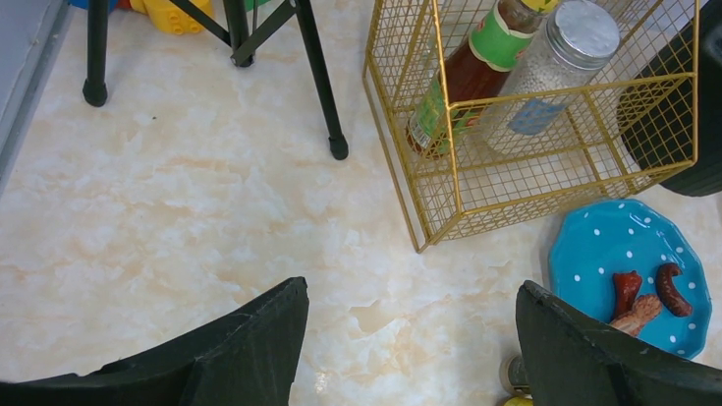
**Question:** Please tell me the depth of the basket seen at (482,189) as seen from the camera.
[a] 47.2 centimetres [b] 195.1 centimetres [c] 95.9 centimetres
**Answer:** a

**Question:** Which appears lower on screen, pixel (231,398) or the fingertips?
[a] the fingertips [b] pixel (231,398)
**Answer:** b

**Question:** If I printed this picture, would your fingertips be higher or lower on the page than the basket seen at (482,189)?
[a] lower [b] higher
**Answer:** a

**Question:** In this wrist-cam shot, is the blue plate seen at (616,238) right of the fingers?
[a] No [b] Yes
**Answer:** b

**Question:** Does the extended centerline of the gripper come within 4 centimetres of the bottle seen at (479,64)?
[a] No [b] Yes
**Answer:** a

